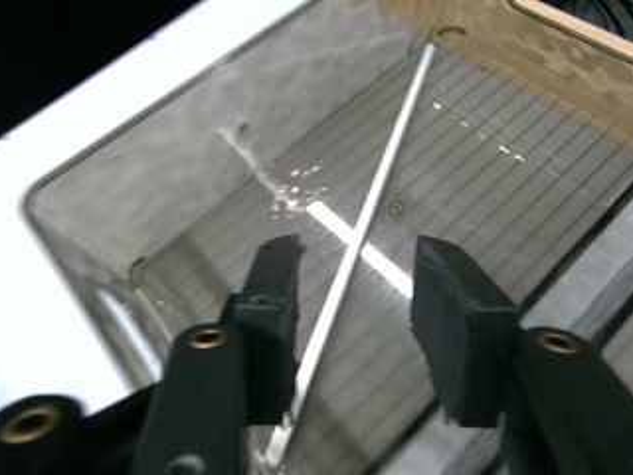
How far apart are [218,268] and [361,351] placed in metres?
0.085

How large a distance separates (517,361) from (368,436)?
131 mm

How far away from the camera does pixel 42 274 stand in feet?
0.789

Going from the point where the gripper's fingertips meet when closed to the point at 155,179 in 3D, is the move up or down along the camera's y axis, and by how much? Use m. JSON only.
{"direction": "up", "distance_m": 0.034}

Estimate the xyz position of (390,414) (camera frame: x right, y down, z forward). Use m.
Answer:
(0.031, 0.075, 0.182)

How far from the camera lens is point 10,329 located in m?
0.228

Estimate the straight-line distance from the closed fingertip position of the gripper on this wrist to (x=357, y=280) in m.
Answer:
0.101

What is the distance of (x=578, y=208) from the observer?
21.5 centimetres

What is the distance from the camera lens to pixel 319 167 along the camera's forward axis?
24.4 cm

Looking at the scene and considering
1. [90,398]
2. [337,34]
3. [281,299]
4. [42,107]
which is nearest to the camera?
[281,299]

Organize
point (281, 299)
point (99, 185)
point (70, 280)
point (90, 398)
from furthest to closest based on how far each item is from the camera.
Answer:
1. point (90, 398)
2. point (99, 185)
3. point (70, 280)
4. point (281, 299)

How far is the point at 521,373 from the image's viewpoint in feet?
0.206

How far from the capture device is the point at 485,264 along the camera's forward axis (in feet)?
0.684

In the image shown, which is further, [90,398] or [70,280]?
[90,398]

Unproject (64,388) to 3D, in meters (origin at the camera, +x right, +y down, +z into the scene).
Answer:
(-0.124, 0.074, 0.209)

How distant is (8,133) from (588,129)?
368 millimetres

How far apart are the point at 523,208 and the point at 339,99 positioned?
0.393 feet

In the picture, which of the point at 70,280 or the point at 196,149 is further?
the point at 196,149

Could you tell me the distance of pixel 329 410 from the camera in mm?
187

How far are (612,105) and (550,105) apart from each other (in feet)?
0.096

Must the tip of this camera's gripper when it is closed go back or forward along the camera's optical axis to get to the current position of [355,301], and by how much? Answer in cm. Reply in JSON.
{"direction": "forward", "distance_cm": 9.4}

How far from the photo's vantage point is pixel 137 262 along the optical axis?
0.752ft

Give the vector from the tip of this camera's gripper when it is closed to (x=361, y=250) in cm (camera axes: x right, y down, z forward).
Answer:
(1.4, 0.0, 10.6)

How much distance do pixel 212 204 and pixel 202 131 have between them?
4.7 centimetres

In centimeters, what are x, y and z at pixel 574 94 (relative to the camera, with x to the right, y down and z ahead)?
(14.4, -8.0, 24.0)

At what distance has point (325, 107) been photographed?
0.253 m
